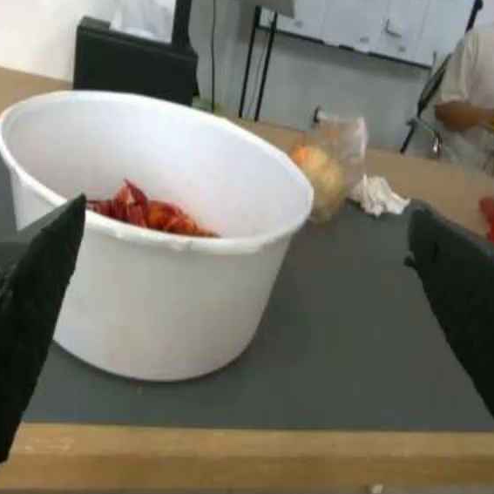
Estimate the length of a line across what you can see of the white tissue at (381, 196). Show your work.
Actual size ~ 4.7 cm
Edge pixels: (367, 212), (389, 187)
Size in the image = sqrt((389 - 367)**2 + (212 - 187)**2) = 33 px
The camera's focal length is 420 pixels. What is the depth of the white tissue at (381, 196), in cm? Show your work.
Distance from the camera = focal length * actual size / size in the image = 420 * 4.7 / 33 = 59.8 cm
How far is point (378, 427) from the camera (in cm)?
30.1
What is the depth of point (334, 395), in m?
0.31
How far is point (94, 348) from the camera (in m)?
0.27
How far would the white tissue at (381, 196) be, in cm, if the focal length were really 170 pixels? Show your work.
Distance from the camera = focal length * actual size / size in the image = 170 * 4.7 / 33 = 24.2 cm
